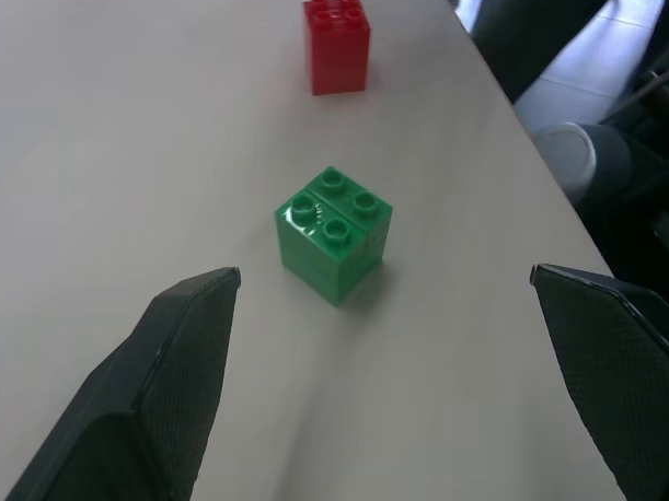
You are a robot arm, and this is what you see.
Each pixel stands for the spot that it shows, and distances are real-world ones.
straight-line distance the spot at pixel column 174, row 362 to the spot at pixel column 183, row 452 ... 15 millimetres.
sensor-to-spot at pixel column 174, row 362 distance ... 66 millimetres.
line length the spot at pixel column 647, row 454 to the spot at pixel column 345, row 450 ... 94 millimetres.
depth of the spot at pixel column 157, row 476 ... 62 millimetres.
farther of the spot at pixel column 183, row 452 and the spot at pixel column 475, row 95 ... The spot at pixel column 475, row 95.
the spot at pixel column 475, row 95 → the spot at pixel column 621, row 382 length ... 203 millimetres.
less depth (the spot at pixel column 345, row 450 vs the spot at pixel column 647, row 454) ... The spot at pixel column 647, row 454.
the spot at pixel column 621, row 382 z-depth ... 71 millimetres.
